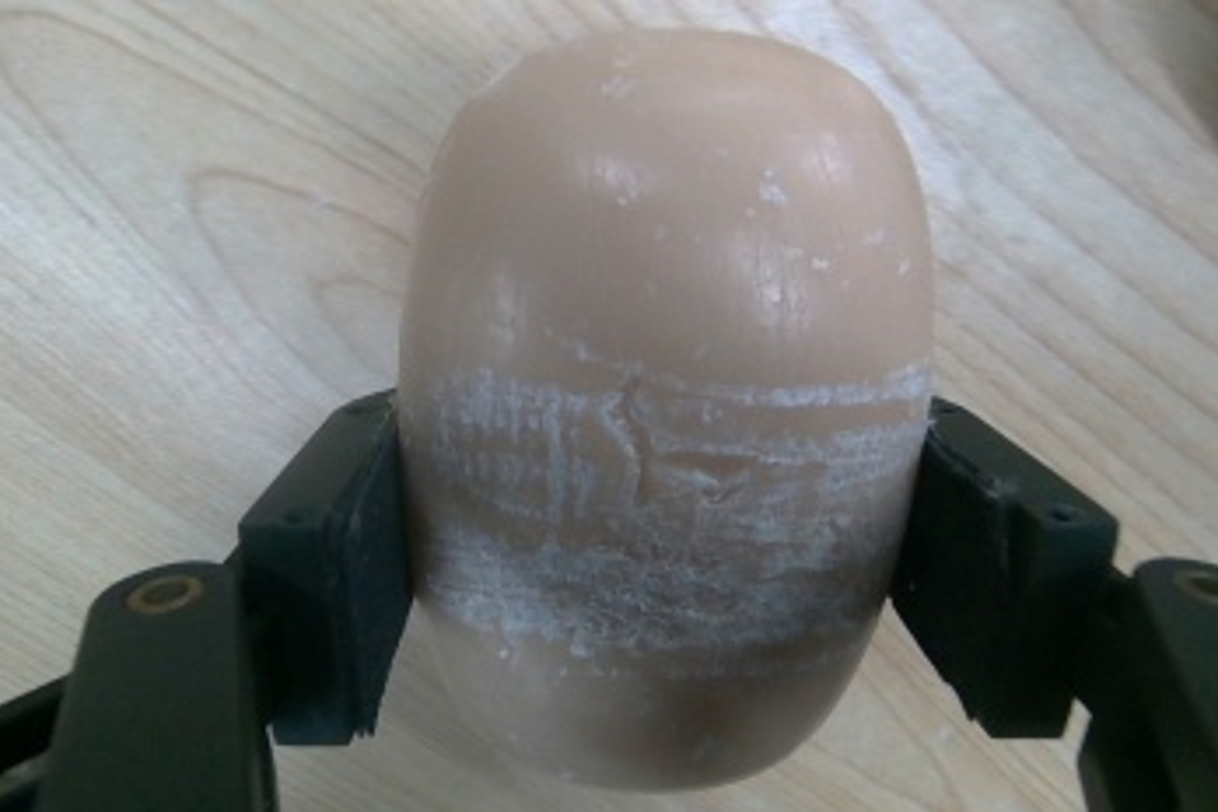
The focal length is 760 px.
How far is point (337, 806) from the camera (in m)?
0.145
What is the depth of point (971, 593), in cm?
7.5
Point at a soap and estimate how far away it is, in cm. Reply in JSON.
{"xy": [666, 369], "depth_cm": 6.7}
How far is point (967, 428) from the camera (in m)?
0.085
